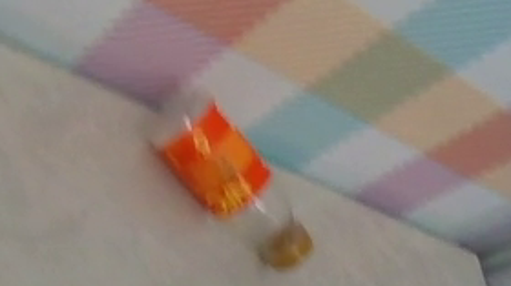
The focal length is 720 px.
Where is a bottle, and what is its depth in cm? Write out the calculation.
Location: (207, 152)
Opposite edges: (205, 206), (261, 159)
Apparent span = sqrt((261 - 205)^2 + (206 - 159)^2) = 73 px
Actual span ≈ 5.6 cm
Distance = focal length * actual span / apparent span = 720 * 5.6 / 73 = 55.2 cm
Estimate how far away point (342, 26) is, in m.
0.546
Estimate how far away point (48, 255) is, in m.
0.461
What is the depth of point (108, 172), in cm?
52.9
